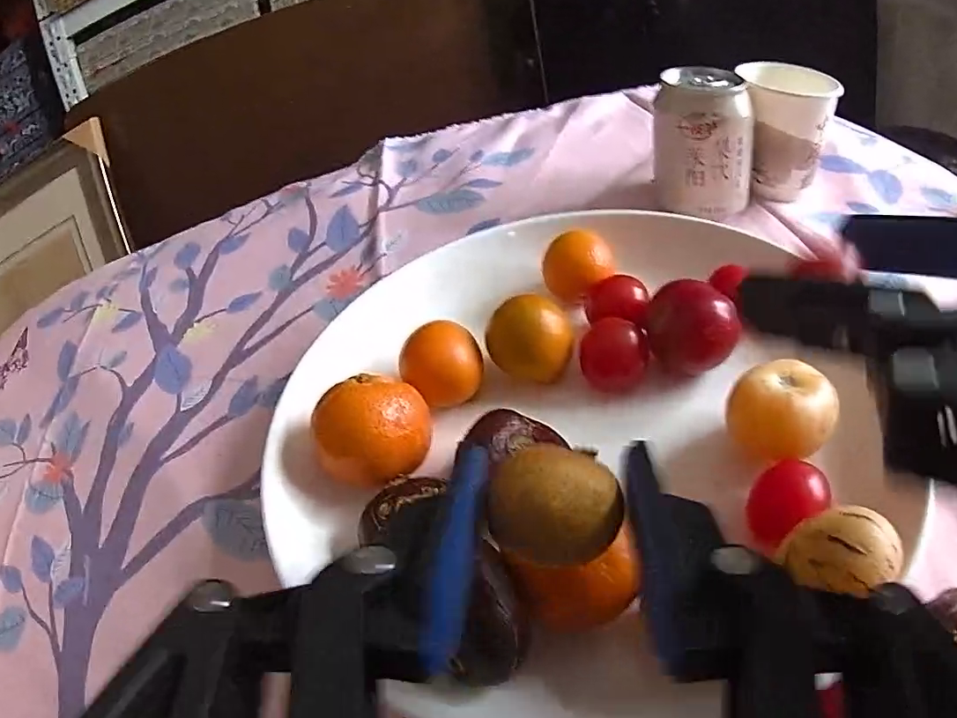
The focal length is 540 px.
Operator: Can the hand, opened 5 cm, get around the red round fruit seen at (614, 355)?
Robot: Yes
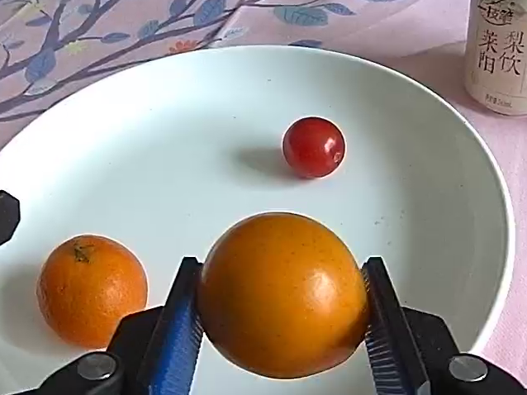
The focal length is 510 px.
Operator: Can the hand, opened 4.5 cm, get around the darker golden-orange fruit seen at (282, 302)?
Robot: Yes
